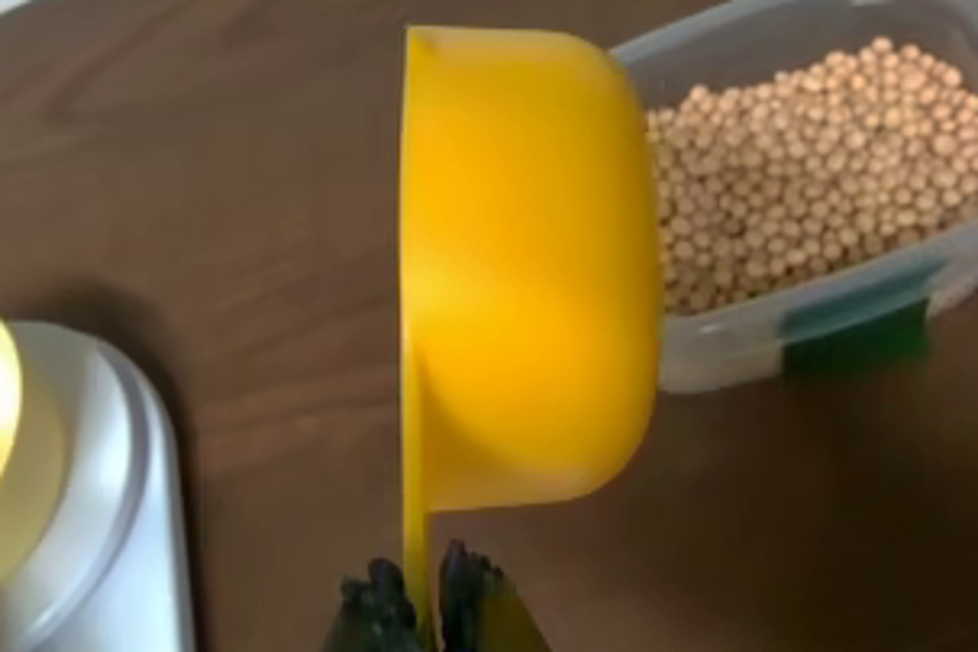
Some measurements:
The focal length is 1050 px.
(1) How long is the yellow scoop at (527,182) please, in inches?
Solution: 1.9 inches
